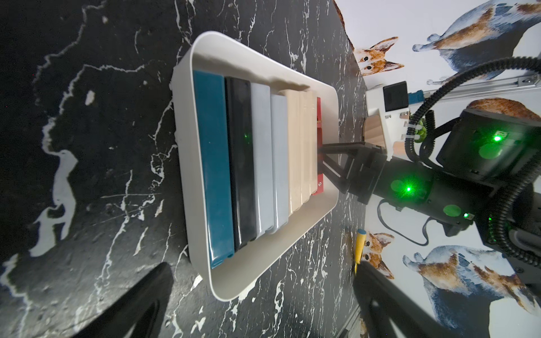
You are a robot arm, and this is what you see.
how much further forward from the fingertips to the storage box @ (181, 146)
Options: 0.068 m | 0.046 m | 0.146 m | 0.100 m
0.068 m
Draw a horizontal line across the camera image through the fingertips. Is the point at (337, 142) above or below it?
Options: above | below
above
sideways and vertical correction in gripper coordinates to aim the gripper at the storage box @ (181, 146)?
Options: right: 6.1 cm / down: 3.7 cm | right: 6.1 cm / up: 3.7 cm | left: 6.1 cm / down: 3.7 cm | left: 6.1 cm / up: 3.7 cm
left: 6.1 cm / up: 3.7 cm
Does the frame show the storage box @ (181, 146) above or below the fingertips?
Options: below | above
above
